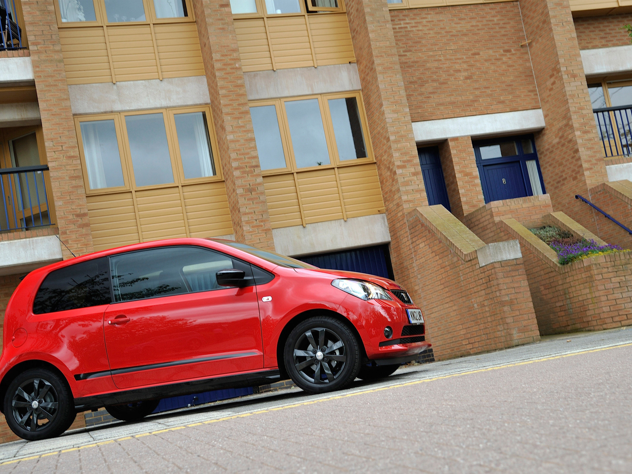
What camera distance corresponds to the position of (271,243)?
13.0m

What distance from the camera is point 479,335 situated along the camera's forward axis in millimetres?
11455

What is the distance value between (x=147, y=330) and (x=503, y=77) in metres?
13.0

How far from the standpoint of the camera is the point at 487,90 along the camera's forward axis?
1647cm

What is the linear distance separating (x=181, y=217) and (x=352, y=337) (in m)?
8.54

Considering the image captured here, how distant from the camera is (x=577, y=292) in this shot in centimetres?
1164

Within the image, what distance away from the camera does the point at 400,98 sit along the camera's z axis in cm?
1462

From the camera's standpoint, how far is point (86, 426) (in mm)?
11723

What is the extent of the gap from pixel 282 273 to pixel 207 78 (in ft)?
29.8

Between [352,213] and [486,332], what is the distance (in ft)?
15.9

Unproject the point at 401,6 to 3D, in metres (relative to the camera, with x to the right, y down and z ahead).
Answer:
(2.18, -5.83, 16.34)

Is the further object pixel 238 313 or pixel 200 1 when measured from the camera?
pixel 200 1

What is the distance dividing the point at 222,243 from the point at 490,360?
3.57 metres

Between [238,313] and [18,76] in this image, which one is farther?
[18,76]

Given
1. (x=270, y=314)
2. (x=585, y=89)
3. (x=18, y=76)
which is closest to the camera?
(x=270, y=314)

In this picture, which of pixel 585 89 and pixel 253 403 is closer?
pixel 253 403

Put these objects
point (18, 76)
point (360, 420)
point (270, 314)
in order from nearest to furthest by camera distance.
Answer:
point (360, 420) → point (270, 314) → point (18, 76)

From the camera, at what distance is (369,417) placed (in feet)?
13.0

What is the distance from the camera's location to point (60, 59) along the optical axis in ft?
42.3

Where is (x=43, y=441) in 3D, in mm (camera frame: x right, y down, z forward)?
(-2808, 2101, 6740)

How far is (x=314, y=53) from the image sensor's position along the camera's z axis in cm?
1563

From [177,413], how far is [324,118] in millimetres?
9204

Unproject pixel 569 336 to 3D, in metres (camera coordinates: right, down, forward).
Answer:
(4.26, 1.67, 10.78)
